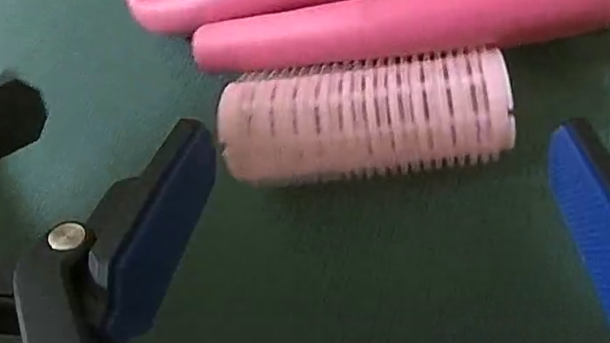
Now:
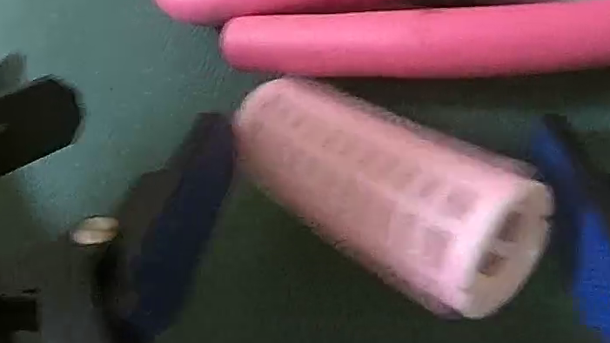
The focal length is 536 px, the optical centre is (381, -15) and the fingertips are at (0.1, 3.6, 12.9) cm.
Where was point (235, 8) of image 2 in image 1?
[204, 17]
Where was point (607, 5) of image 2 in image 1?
out of view
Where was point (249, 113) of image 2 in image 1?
[221, 114]
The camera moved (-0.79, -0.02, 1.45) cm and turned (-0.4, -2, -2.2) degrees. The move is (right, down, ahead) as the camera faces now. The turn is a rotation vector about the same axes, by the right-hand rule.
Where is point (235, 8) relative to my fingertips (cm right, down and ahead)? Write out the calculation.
In image 1: (204, 17)
Lens distortion: too large to triangulate
Depth by eye ≈ 14.0 cm
Right of the camera = (x - centre x) · depth / focal length = (235 - 381) · 14.0 / 536 = -3.8 cm
Down from the camera = (y - centre y) · depth / focal length = (8 - (-15)) · 14.0 / 536 = 0.6 cm
Offset = (right, down, depth) - fingertips = (-3.8, 0.6, 14.0) - (0.1, 3.6, 12.9) = (-3.9, -3.0, 1.1) cm
Between the fingers? no
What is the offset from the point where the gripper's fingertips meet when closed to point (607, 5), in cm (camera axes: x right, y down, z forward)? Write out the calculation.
In image 1: out of view, so can't triangulate
Depth by eye ≈ 11.2 cm
Right of the camera ≈ 5.0 cm
Down from the camera ≈ 0.5 cm
Offset = (right, down, depth) - fingertips = (5.0, 0.5, 11.2) - (0.1, 3.6, 12.9) = (4.9, -3.1, -1.7) cm
Between the fingers? no
